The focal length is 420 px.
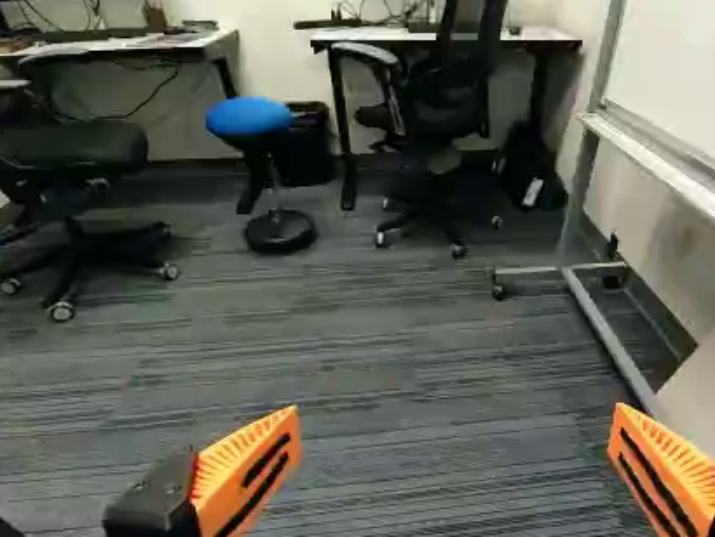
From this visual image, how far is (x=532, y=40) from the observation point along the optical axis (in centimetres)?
192.2

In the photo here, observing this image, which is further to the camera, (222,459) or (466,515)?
(466,515)

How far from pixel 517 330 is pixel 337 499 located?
0.830m

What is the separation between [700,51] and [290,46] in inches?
83.95

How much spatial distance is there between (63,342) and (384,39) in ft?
5.643

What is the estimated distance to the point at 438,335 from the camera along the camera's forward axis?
4.722 feet

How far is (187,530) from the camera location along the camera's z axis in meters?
0.119

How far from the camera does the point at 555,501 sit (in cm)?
88.0

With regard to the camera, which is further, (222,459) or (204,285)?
(204,285)

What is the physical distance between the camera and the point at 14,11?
249.0cm

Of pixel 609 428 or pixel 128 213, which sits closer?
pixel 609 428

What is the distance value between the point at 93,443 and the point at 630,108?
1721mm

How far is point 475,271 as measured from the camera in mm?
1750

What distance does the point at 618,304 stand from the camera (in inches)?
57.04

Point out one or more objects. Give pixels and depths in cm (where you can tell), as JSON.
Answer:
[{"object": "blue-topped round stool", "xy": [250, 115], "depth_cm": 171.6}, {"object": "soft black bag", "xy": [529, 168], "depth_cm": 218.5}, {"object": "black mesh office chair", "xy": [466, 40]}]

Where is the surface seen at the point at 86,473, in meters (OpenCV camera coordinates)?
(-0.692, 0.536, 1.167)

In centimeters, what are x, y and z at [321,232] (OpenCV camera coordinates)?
(-16.2, -17.0, 217.0)

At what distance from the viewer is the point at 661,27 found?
2.996 feet
